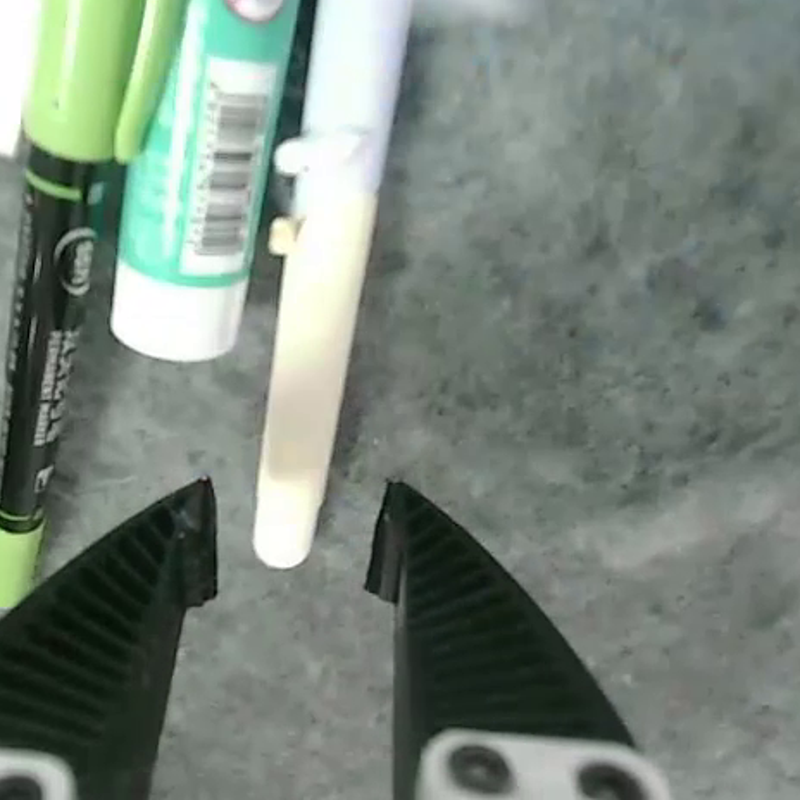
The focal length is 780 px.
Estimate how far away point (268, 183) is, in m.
0.12
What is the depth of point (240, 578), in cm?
15.5
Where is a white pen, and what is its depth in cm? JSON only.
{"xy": [312, 350], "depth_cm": 11.8}
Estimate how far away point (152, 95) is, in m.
0.09
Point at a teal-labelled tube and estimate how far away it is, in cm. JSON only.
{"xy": [209, 164], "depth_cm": 9.8}
